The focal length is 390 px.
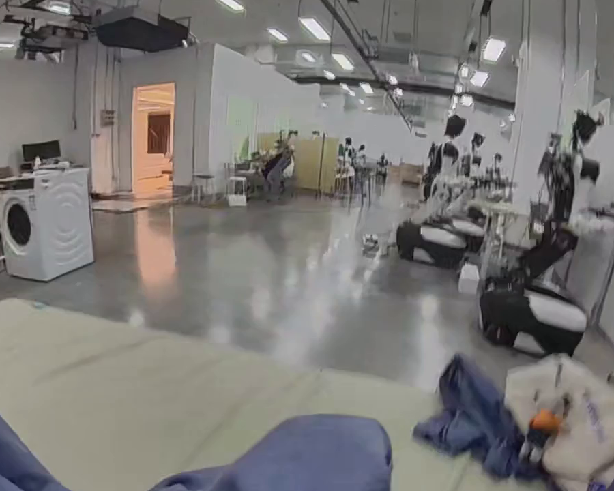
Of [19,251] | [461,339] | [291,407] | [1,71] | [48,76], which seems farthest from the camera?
[48,76]

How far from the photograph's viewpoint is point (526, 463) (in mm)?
554

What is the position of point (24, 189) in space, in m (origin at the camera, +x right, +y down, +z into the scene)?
(-2.089, -0.547, 2.447)

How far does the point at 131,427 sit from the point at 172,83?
766.0 centimetres

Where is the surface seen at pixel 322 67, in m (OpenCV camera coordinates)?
(0.336, -3.737, 7.684)

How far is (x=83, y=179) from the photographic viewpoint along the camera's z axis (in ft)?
9.445

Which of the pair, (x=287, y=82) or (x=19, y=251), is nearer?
(x=19, y=251)

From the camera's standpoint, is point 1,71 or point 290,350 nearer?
point 290,350

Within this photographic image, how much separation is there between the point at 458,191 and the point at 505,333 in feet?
6.587

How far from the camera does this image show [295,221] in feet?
18.449

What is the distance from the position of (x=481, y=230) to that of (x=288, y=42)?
5.587 meters

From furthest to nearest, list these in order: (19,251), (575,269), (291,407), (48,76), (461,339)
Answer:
(48,76) > (575,269) > (19,251) > (461,339) > (291,407)

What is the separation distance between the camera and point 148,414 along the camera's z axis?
2.145 ft

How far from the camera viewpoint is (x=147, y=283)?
2783mm

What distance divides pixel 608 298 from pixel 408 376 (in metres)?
2.110

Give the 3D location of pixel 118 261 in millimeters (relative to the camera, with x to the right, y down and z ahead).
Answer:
(-1701, 82, 3271)

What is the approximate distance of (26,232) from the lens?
8.474ft

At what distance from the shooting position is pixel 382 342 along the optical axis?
2.148m

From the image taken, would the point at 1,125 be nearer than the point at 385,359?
No

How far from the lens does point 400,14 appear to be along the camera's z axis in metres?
6.969

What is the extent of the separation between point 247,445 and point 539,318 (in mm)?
2019

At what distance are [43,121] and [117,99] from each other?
158.8 centimetres

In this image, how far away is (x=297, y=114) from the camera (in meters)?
7.922
